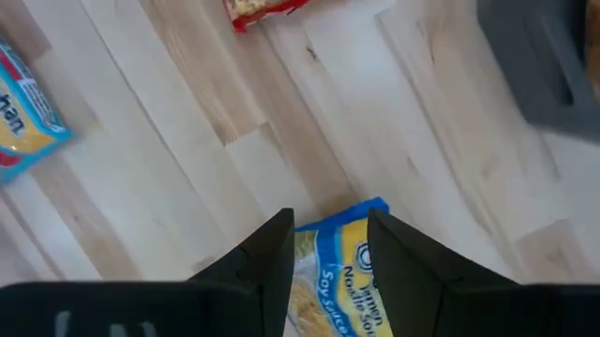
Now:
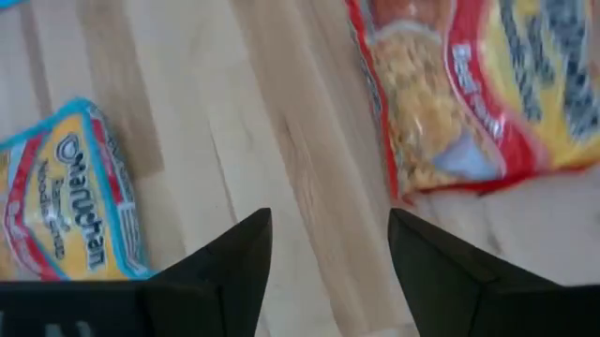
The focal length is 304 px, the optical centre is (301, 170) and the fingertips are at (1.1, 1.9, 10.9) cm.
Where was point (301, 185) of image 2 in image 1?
[168, 37]
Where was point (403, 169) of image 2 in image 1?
[228, 2]
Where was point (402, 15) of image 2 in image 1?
out of view
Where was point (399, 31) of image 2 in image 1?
out of view
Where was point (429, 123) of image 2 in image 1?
out of view
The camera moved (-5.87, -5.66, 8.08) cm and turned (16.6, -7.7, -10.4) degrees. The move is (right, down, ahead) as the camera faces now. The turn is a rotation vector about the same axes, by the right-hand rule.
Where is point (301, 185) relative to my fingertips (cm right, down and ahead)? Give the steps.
Same point in image 1: (168, 37)
Lens distortion: small
Corrected for the turn = (168, 37) rotated by (-16.6, 7.7, 10.4) degrees = (238, 120)
Parallax in y = 120 − 185 = -65 px
Pixels from centre = 120 − 170 = -50 px
Depth = (focal length × move down − pixels from centre × move ahead) ÷ parallax = (304 × (-5.66) − (-50) × 8.08) ÷ (-65) = (-1720.64 − (-404)) ÷ (-65) = -1316.64 ÷ (-65) = 20.3 cm
Right of the camera = (x − centre x) × depth ÷ focal length = (301 − 301) × 20.3 ÷ 304 = 0.0 cm
Down from the camera = (y − centre y) × depth ÷ focal length = (185 − 170) × 20.3 ÷ 304 = 1.0 cm
From the fingertips = (right, down, depth) − fingertips = (0.0, 1.0, 20.3) − (1.1, 1.9, 10.9) = (-1.1, -0.9, 9.4) cm
Would closing now pinch that exact spot? no
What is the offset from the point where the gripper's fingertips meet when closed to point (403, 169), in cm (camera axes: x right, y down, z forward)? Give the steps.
Same point in image 1: (228, 2)
Lens distortion: small
Corrected for the turn = (228, 2) rotated by (-16.6, 7.7, 10.4) degrees = (296, 100)
Parallax in x = 296 − 403 = -107 px
Pixels from centre = 296 − 301 = -5 px
Depth = (focal length × move right − pixels from centre × move ahead) ÷ parallax = (304 × (-5.87) − (-5) × 8.08) ÷ (-107) = (-1784.48 − (-40.4)) ÷ (-107) = -1744.08 ÷ (-107) = 16.3 cm
Right of the camera = (x − centre x) × depth ÷ focal length = (403 − 301) × 16.3 ÷ 304 = 5.5 cm
Down from the camera = (y − centre y) × depth ÷ focal length = (169 − 170) × 16.3 ÷ 304 = -0.1 cm
From the fingertips = (right, down, depth) − fingertips = (5.5, -0.1, 16.3) − (1.1, 1.9, 10.9) = (4.4, -2.0, 5.4) cm
Would closing now pinch that exact spot? no
